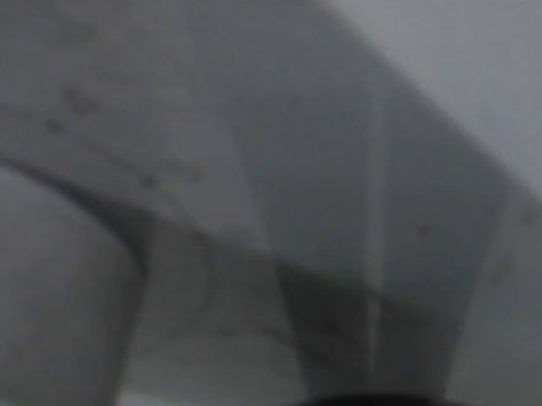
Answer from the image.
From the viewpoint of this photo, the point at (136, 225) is 73 millimeters away.
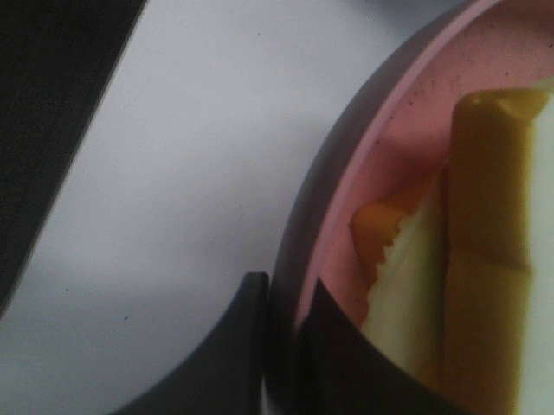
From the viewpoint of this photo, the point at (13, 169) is 186 millimeters away.
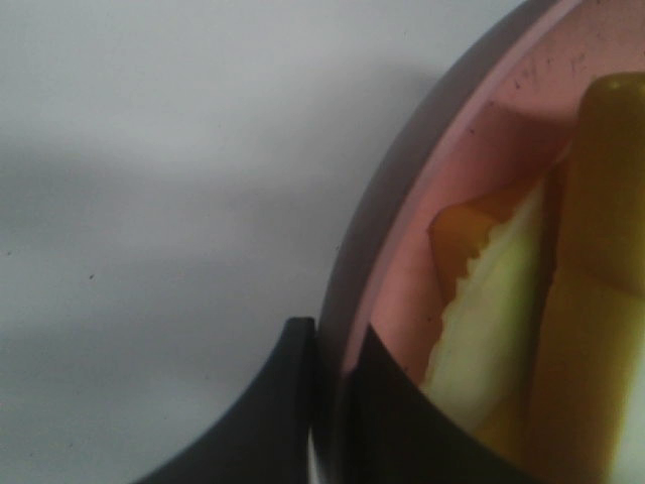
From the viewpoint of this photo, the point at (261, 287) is 256 millimeters away.
